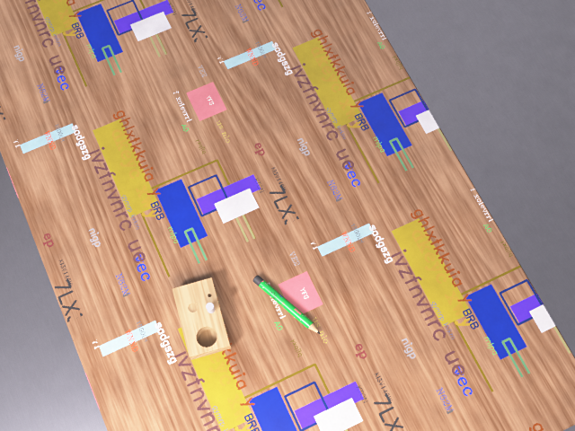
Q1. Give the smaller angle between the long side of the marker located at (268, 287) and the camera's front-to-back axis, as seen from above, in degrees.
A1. 49°.

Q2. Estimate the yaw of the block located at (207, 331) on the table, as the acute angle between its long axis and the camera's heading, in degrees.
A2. 16°.

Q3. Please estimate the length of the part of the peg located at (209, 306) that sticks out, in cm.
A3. 1.9 cm.

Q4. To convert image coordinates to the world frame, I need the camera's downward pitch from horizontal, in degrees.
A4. 71°.

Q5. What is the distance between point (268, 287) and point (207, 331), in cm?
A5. 9.8 cm.

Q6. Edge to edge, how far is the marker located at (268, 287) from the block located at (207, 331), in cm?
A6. 5.1 cm.

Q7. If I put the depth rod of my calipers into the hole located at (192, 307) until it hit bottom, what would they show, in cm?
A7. 0.3 cm.

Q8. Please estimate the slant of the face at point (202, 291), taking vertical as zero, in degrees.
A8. 89°.

